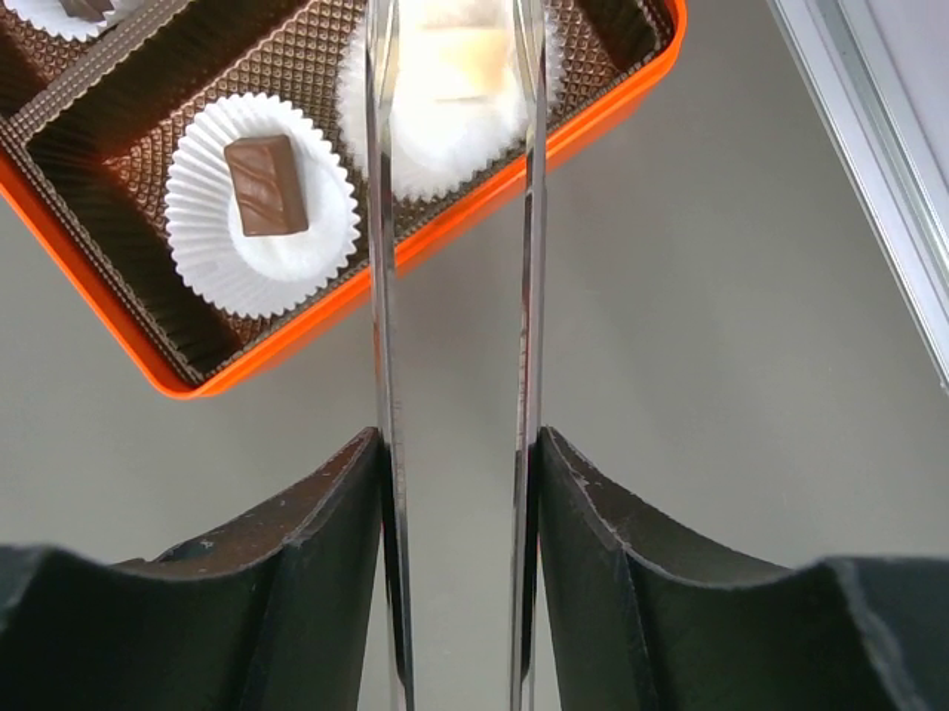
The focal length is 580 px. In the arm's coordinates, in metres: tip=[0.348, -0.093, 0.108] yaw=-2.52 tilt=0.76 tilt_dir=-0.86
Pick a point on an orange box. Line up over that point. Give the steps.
Orange box: at (620, 102)
Where the gripper would land: (481, 382)
Error right in the image ~ 0.045 m
Error up in the image ~ 0.095 m
Image right, in the arm's axes = (cos(yaw), sin(yaw)) = (cos(-2.52), sin(-2.52)) = (-0.813, -0.582)
Image up, in the arm's axes = (-sin(yaw), cos(yaw)) = (0.582, -0.813)
Move = error right * image right + error up * image up = 0.045 * (-0.813, -0.582) + 0.095 * (0.582, -0.813) = (0.019, -0.103) m
Target = tip + move = (0.348, -0.093) + (0.019, -0.103) = (0.367, -0.196) m
Distance to move = sqrt(0.019**2 + (-0.103)**2) = 0.105 m
Lined up to begin with (within 0.02 m)? 0.105 >= 0.02, so no
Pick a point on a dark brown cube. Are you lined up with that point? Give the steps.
Dark brown cube: at (261, 163)
Where the gripper would land: (481, 382)
Error right in the image ~ -0.075 m
Error up in the image ~ 0.081 m
Image right, in the arm's axes = (cos(yaw), sin(yaw)) = (cos(-2.52), sin(-2.52)) = (-0.813, -0.582)
Image up, in the arm's axes = (-sin(yaw), cos(yaw)) = (0.582, -0.813)
Move = error right * image right + error up * image up = -0.075 * (-0.813, -0.582) + 0.081 * (0.582, -0.813) = (0.108, -0.022) m
Target = tip + move = (0.348, -0.093) + (0.108, -0.022) = (0.456, -0.115) m
Distance to move = sqrt(0.108**2 + (-0.022)**2) = 0.110 m
Lined up (within 0.02 m)? 0.110 >= 0.02, so no
